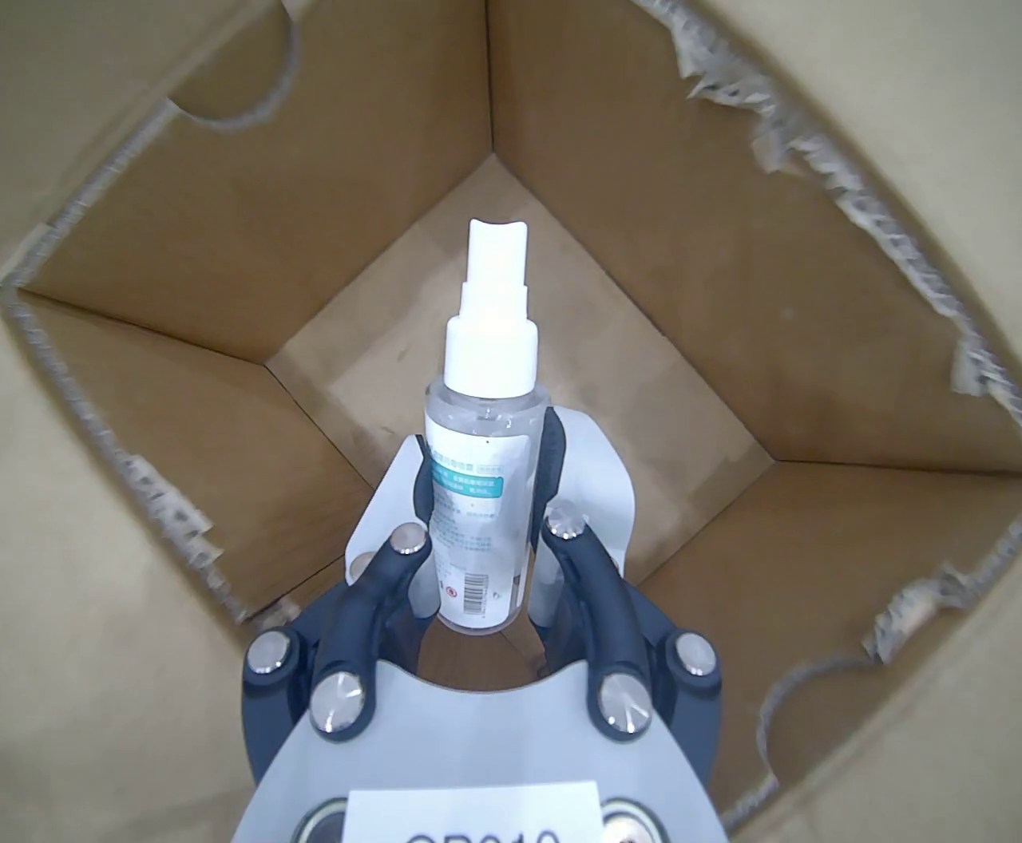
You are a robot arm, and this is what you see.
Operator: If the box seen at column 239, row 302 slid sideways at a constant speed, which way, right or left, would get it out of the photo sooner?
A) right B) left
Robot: B
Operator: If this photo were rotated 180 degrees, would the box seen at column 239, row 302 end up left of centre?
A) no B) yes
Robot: A
